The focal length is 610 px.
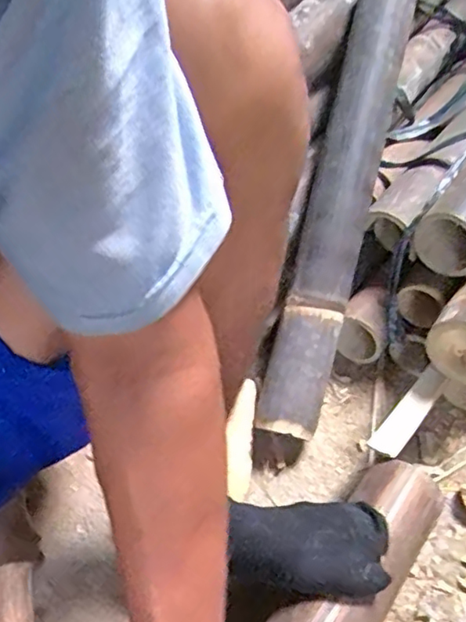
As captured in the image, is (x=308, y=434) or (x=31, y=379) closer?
(x=31, y=379)

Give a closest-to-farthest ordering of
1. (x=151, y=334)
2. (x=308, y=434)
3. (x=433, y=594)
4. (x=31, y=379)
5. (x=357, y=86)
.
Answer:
(x=151, y=334), (x=31, y=379), (x=433, y=594), (x=308, y=434), (x=357, y=86)

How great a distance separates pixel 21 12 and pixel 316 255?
1.626 feet

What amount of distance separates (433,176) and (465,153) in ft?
0.145

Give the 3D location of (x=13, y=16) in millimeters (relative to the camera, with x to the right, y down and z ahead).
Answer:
(-67, -89, 201)

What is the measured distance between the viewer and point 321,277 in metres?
0.662

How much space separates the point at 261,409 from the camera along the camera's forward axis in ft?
2.094

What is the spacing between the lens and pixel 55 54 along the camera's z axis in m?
0.210

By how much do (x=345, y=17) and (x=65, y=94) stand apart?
0.663 m

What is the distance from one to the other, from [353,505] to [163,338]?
0.308m

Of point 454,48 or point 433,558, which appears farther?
point 454,48

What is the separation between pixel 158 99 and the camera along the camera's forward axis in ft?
0.841

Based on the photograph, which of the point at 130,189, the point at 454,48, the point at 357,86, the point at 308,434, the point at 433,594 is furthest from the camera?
the point at 454,48

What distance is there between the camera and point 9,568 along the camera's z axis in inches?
14.02

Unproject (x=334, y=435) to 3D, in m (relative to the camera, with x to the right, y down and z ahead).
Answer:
(0.117, 0.144, 0.683)

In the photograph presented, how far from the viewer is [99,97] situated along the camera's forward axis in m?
0.224

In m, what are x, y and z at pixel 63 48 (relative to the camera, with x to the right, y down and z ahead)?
(-0.055, -0.084, 0.209)

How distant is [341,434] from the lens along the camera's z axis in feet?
2.239

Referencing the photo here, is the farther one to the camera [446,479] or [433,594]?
[446,479]

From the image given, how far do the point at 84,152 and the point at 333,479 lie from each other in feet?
1.634

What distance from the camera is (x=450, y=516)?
0.602 meters

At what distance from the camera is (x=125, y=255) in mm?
265
